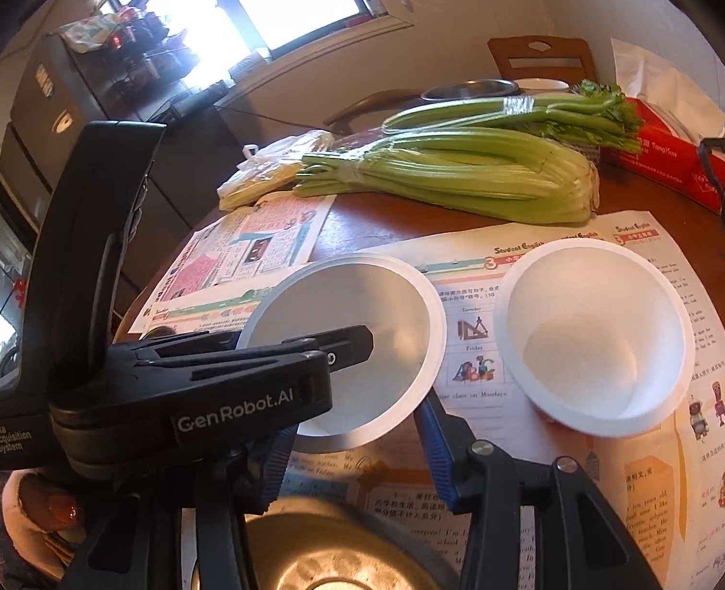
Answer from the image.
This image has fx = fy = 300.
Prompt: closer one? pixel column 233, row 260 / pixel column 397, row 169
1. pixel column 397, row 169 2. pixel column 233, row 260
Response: 1.

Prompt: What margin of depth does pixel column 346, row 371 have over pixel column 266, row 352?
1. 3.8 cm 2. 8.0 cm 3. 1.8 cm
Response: 2.

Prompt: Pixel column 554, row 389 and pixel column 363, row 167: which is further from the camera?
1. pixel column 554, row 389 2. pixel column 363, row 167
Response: 2.

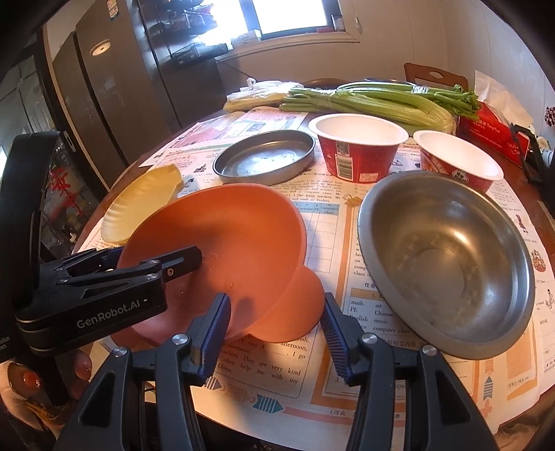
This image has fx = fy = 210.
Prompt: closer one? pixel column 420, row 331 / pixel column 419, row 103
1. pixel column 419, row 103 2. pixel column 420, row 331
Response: 2.

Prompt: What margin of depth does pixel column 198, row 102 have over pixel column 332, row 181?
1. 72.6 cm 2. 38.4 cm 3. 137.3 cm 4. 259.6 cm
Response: 1.

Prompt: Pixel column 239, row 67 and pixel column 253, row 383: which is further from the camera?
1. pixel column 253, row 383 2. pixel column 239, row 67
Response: 2.

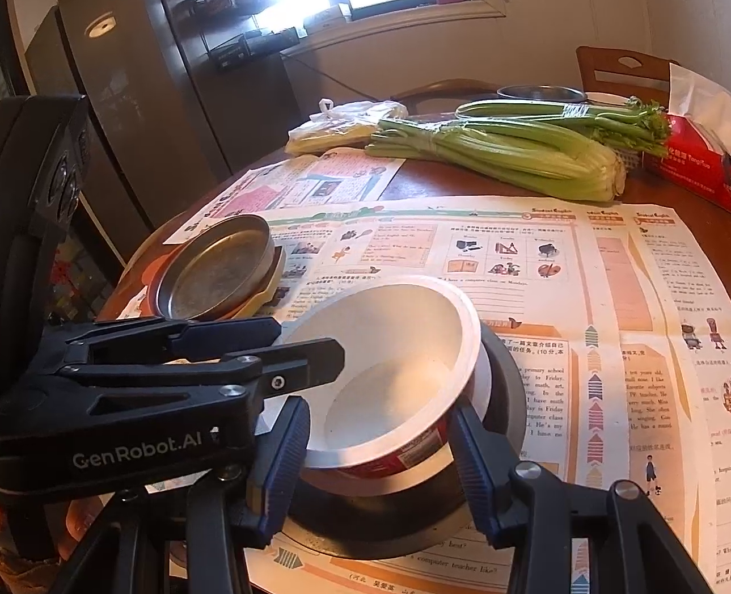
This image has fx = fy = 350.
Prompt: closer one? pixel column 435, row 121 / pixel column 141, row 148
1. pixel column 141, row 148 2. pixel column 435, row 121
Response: 2.

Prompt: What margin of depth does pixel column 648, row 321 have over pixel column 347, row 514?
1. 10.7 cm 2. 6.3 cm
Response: 2.

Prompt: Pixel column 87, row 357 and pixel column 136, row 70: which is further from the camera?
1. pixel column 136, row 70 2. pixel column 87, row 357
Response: 1.

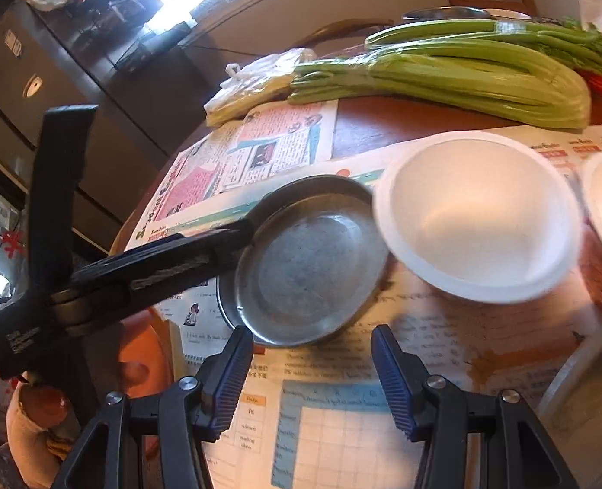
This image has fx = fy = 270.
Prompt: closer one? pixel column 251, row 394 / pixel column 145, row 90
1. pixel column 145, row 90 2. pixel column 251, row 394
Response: 2.

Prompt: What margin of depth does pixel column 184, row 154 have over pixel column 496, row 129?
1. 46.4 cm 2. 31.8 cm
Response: 2.

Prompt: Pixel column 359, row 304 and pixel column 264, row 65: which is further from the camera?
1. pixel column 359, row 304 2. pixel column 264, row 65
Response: 2.

